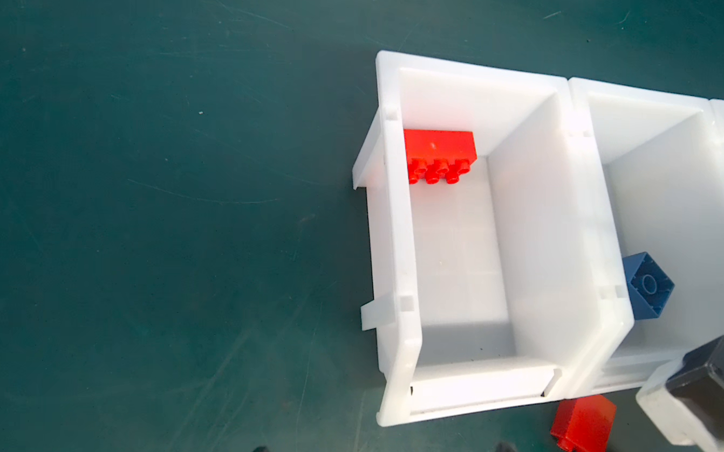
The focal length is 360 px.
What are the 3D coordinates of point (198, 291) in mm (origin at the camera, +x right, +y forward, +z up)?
(-95, 215, -37)

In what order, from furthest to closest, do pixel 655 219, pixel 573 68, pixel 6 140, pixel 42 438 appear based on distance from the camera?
pixel 573 68 > pixel 655 219 > pixel 6 140 > pixel 42 438

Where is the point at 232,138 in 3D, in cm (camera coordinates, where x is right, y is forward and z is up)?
(-8.3, 24.4, 5.2)

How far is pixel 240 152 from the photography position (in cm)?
24.3

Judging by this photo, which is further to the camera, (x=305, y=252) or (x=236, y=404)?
(x=305, y=252)

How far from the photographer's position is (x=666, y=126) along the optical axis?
25.1 cm

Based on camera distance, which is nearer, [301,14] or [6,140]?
[6,140]

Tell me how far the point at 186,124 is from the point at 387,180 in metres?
0.144

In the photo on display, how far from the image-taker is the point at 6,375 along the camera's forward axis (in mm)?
188

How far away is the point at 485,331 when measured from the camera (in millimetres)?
243

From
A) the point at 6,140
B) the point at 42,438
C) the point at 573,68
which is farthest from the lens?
the point at 573,68

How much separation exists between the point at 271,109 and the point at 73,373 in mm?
181

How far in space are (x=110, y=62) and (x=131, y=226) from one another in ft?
0.333

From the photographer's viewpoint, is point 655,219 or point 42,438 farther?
point 655,219

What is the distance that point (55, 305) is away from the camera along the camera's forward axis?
0.200 m

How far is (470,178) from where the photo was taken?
0.895ft

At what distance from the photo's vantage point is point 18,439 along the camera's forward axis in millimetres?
181

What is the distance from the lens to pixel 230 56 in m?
0.259

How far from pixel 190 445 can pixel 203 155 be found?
0.157m

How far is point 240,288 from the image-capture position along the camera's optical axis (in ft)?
0.723

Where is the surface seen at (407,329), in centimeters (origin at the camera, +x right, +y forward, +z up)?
(2.1, 15.8, -4.4)

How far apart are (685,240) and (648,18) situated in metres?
0.263

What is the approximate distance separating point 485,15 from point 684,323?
0.279 m
